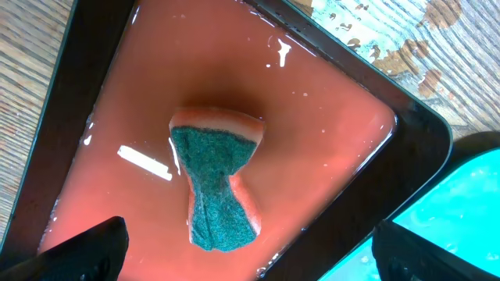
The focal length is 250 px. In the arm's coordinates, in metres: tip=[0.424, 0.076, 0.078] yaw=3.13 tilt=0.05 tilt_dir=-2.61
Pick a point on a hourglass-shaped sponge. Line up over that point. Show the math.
Hourglass-shaped sponge: at (215, 187)
Spot straight below the gripper: (245, 160)
Error right in the image ~ -0.018 m
Error up in the image ~ -0.019 m
Image right, in the arm's axes = (cos(yaw), sin(yaw)) = (cos(3.13), sin(3.13)) = (-1.000, 0.012)
Image up, in the arm's axes = (-sin(yaw), cos(yaw)) = (-0.012, -1.000)
Move = error right * image right + error up * image up = -0.018 * (-1.000, 0.012) + (-0.019) * (-0.012, -1.000) = (0.018, 0.019) m
Target = tip + move = (0.424, 0.076) + (0.018, 0.019) = (0.442, 0.095) m
Length of the move = sqrt(0.018**2 + 0.019**2) = 0.026 m
Lined up before moving (within 0.02 m)? 0.026 >= 0.02, so no
